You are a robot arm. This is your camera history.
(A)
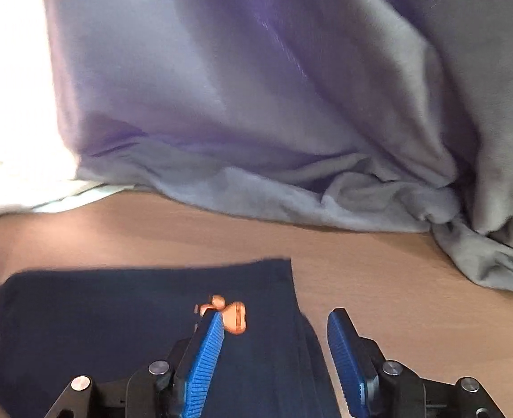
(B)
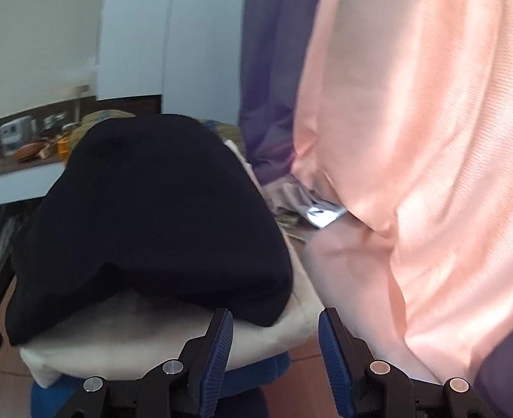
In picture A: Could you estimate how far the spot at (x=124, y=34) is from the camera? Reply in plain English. Maybe 0.16 m.
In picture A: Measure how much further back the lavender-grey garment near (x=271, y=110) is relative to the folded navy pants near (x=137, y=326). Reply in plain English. It's 0.03 m deeper.
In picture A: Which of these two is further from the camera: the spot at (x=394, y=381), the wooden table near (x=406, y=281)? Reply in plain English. Probably the wooden table near (x=406, y=281).
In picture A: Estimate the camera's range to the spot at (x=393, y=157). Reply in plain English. Maybe 0.24 m.
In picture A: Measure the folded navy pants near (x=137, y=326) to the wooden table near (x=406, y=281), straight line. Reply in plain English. That's roughly 0.25 m.
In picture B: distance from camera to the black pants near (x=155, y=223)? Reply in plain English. The camera is 0.15 m from the black pants near (x=155, y=223).
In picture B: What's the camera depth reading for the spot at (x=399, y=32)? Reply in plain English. The spot at (x=399, y=32) sits about 0.21 m away.
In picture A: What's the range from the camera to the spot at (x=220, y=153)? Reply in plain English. Maybe 0.28 m.
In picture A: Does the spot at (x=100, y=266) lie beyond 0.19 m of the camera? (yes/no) Yes
